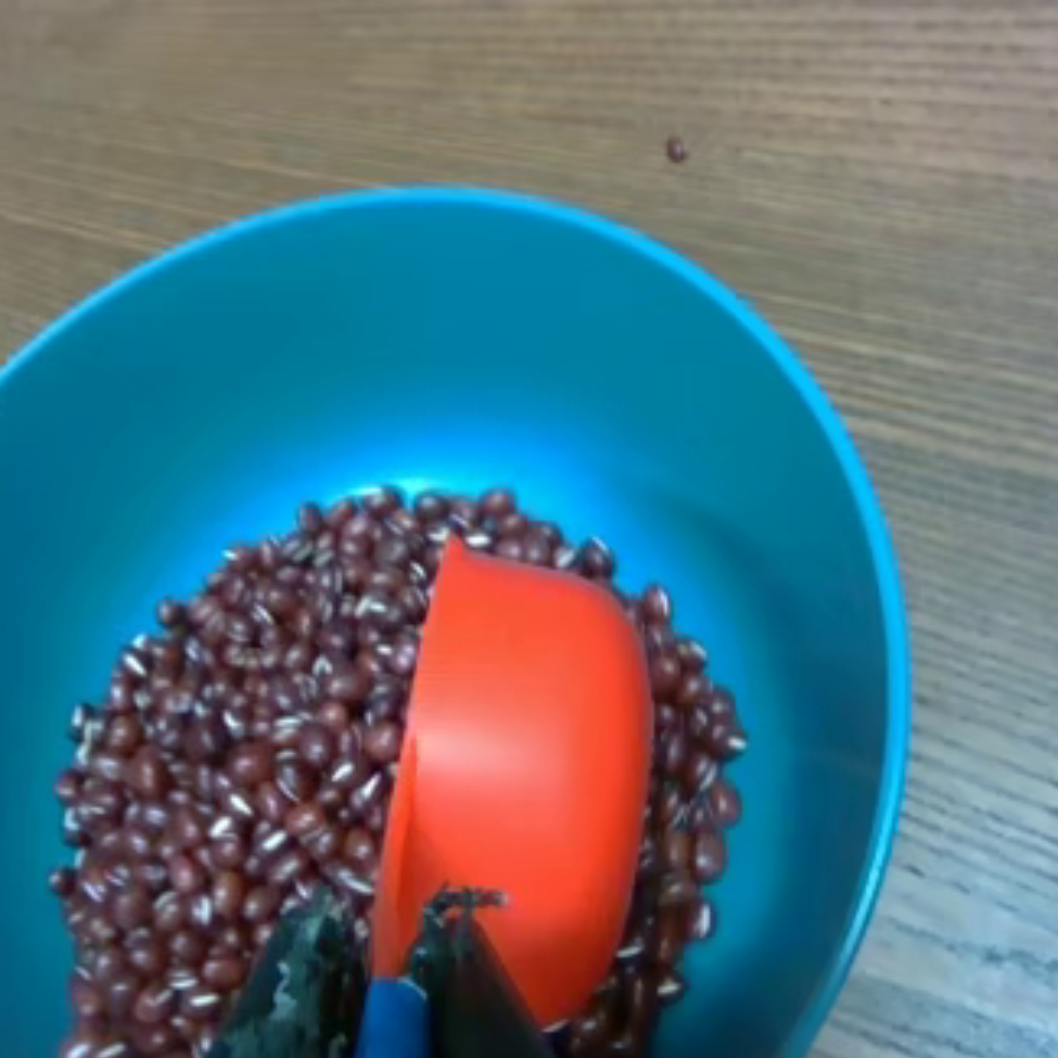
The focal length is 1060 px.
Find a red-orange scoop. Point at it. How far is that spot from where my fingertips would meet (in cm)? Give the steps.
Where the fingertips would meet: at (412, 969), depth ≈ 9.5 cm
Red-orange scoop: at (522, 782), depth ≈ 11.5 cm
Forward = object depth − fingertip depth = 11.5 − 9.5 = 2.0 cm
Right of the fingertips ≈ 1.2 cm
Down from the fingertips ≈ -1.3 cm
Straight-line distance = √(forward² + right² + down²) = √(2.0² + 1.2² + (-1.3)²) = 2.7 cm
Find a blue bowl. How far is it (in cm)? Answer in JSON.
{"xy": [457, 340], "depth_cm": 19.5}
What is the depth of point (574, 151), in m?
0.316
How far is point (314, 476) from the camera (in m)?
0.223
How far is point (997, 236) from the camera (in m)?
0.259
